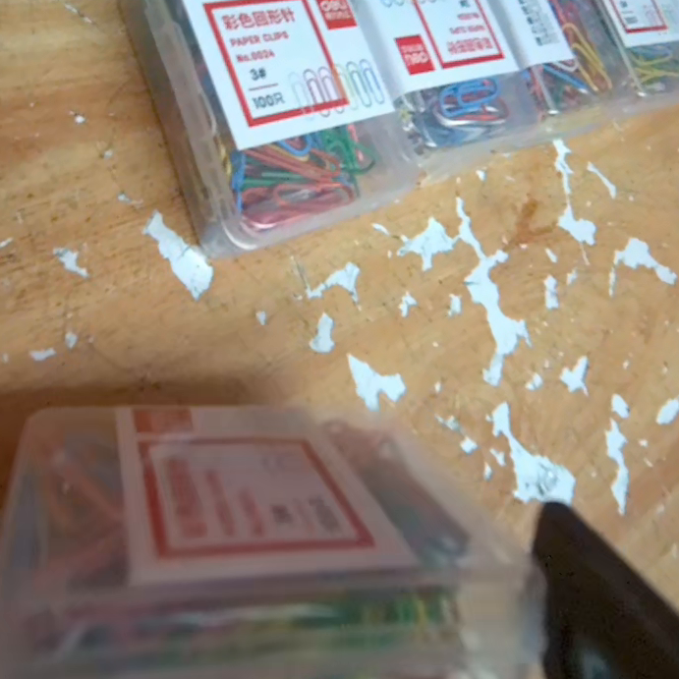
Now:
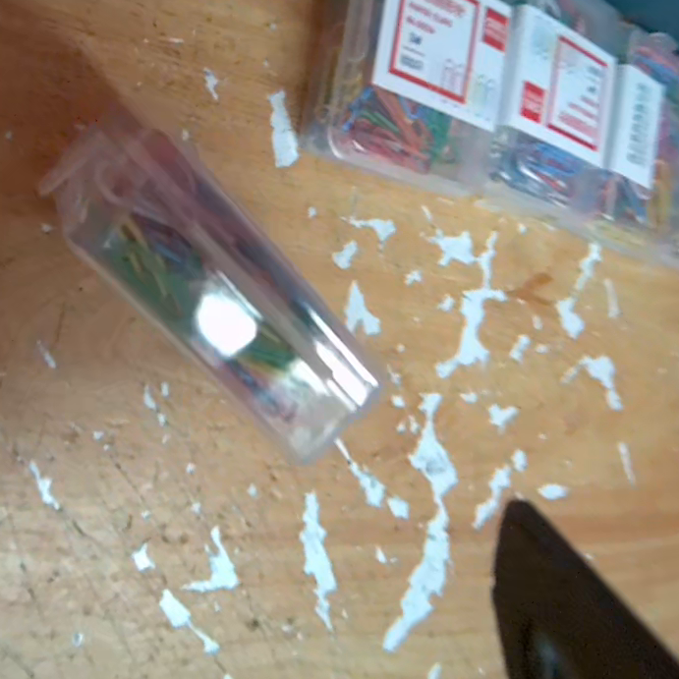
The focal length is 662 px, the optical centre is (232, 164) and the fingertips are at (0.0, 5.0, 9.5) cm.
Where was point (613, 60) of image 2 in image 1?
out of view
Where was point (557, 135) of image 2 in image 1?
[458, 68]
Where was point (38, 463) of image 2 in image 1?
out of view
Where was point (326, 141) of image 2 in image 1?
[229, 240]
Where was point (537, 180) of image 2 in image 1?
[465, 123]
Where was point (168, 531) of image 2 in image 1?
out of view
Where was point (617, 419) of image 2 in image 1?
out of view
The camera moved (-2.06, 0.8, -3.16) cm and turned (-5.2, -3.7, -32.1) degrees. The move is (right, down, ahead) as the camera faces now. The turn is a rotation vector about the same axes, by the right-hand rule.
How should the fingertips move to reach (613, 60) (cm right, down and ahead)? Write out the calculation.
Match in image 1: out of view, so can't triangulate
Depth ≈ 21.2 cm
Right of the camera ≈ 12.2 cm
Down from the camera ≈ -3.1 cm
From the fingertips = (right, down, depth) - fingertips = (12.2, -3.1, 21.2) - (0.0, 5.0, 9.5) = (12.2, -8.1, 11.7) cm
Between the fingers? no
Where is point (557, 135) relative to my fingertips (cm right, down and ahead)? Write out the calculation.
Match in image 1: (458, 68)
Lens distortion: small, but non-square pixels can throw off triangulation
Depth ≈ 19.9 cm
Right of the camera = (x - centre x) × depth / focal length = (557 - 232) × 19.9 / 662 = 9.8 cm
Down from the camera = (y - centre y) × depth / focal length = (135 - 164) × 19.9 / 662 = -0.9 cm
From the fingertips = (right, down, depth) - fingertips = (9.8, -0.9, 19.9) - (0.0, 5.0, 9.5) = (9.8, -5.9, 10.4) cm
Between the fingers? no
